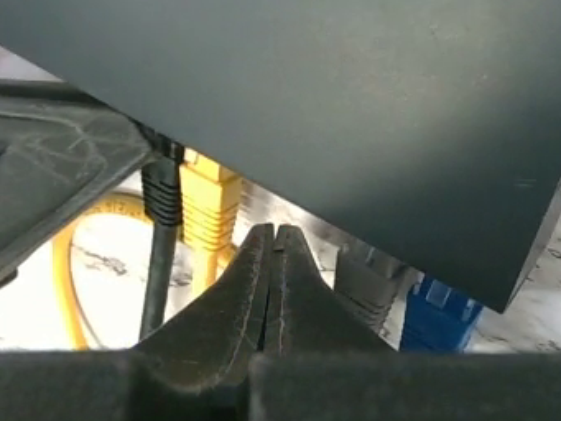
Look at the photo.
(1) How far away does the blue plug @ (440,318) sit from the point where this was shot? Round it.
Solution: Roughly 12 centimeters.
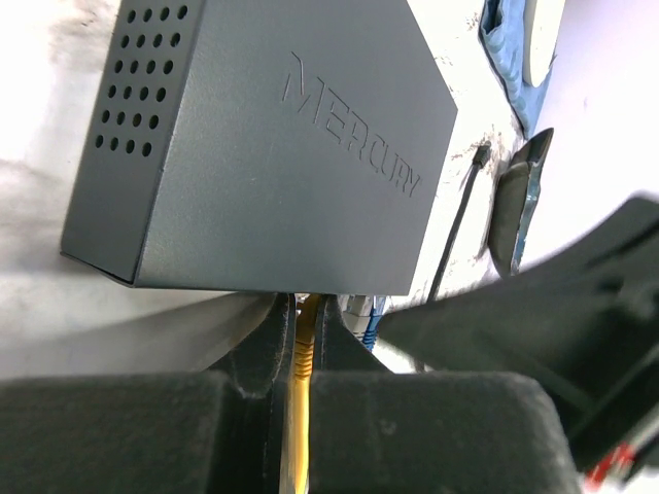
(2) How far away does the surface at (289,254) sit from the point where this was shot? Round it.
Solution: Roughly 11 centimeters.
